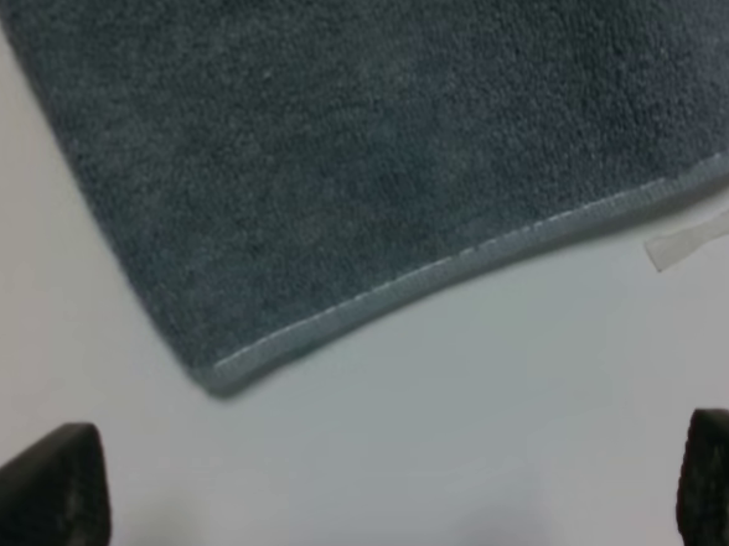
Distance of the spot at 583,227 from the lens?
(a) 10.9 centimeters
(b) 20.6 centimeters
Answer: b
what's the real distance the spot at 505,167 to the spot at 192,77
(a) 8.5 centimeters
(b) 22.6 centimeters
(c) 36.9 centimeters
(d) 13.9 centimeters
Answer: a
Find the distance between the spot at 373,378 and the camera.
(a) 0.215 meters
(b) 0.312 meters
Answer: a
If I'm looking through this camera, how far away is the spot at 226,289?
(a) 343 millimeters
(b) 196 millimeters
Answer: b
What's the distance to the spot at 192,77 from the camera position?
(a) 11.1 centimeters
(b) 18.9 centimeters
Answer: b
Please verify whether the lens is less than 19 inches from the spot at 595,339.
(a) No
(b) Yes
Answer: b
